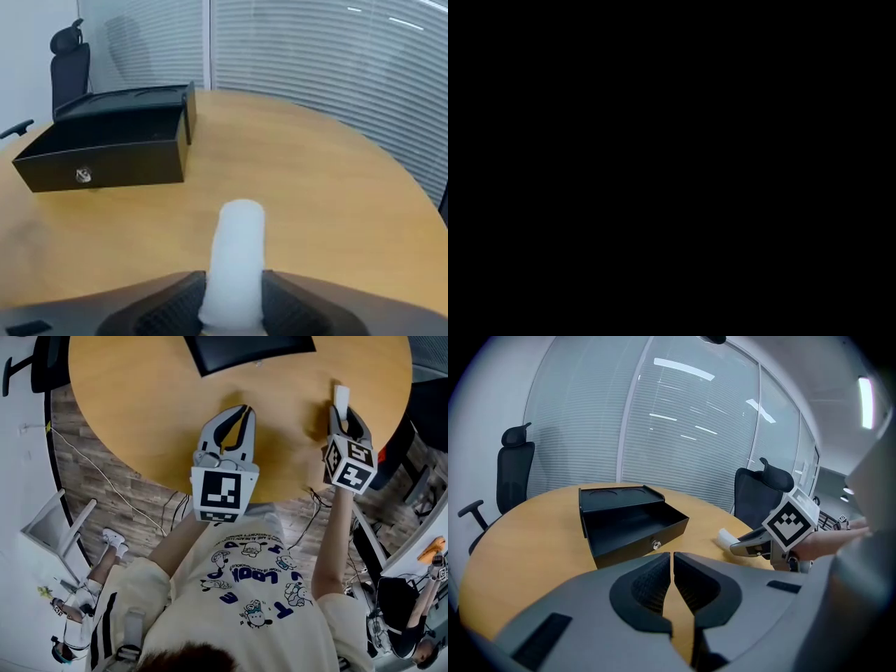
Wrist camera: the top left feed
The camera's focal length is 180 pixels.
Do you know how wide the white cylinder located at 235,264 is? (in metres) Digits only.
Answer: 0.031
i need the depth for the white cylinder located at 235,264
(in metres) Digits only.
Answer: 0.100
